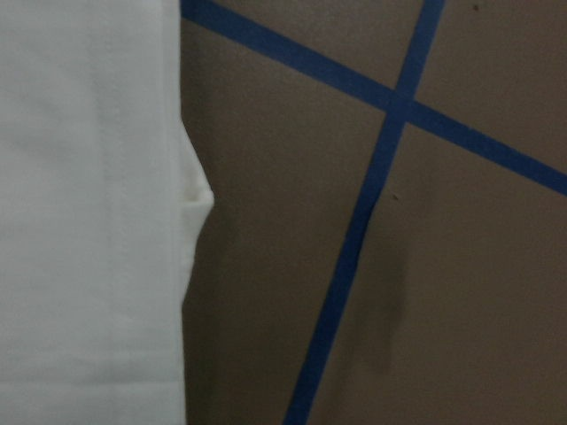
1. How far does the camera sit from the point at (246, 78) in inches?
6.0 inches
2. How far does the camera sit from the point at (213, 387) in inches?
6.0 inches
3. How far does the camera sit from the point at (19, 284) in inches?
5.1 inches
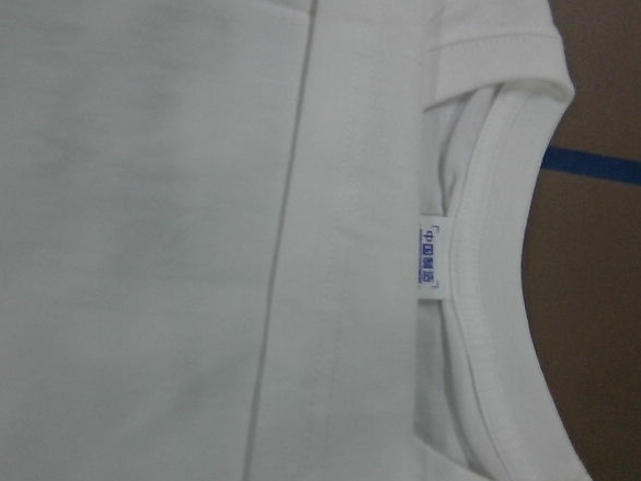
4. How far does the camera sit from the point at (224, 312) in inches?
6.4 inches
5. How far does the camera sit from the point at (567, 26) in inches?
8.2 inches
6. How far does the camera sit from the point at (180, 316) in inches?
6.3 inches
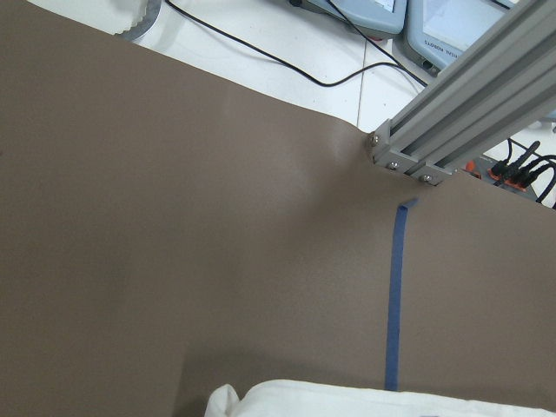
7. How far does the camera sit from the point at (122, 56) in inches?
11.6 inches
8. How far does the camera sit from the point at (395, 347) in inches?
11.2 inches
9. How far does the camera sit from the point at (138, 24) in inches?
16.8 inches
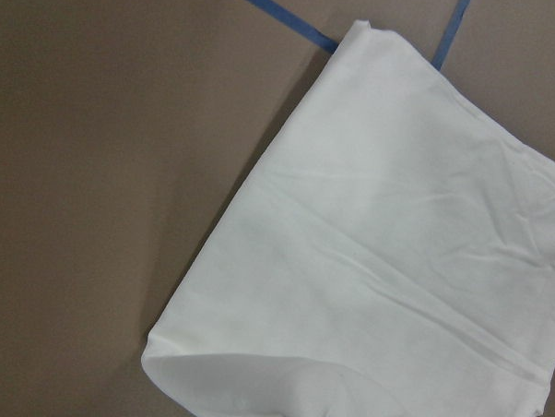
10. How far does the camera sit from the point at (194, 302) in inches?
12.2 inches
11. How far does the camera sit from the point at (245, 295) in inches?
12.6 inches
12. How far does the camera sit from the point at (297, 150) in inches?
12.7 inches
